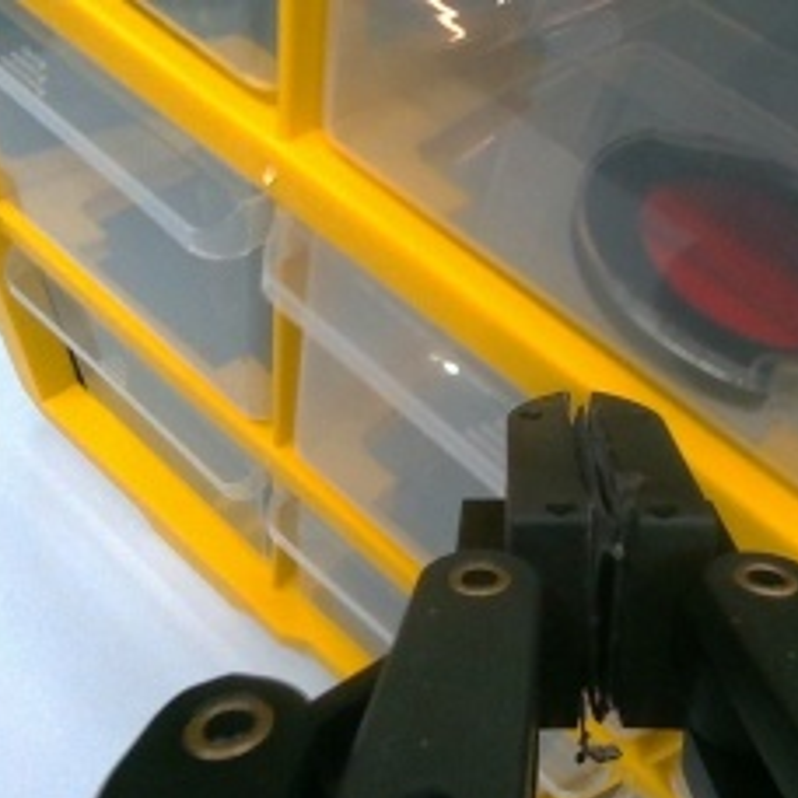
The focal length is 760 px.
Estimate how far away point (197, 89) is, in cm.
13.2
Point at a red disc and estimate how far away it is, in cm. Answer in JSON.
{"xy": [743, 253], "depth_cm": 9.8}
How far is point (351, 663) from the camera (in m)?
0.270
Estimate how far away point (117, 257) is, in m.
0.201
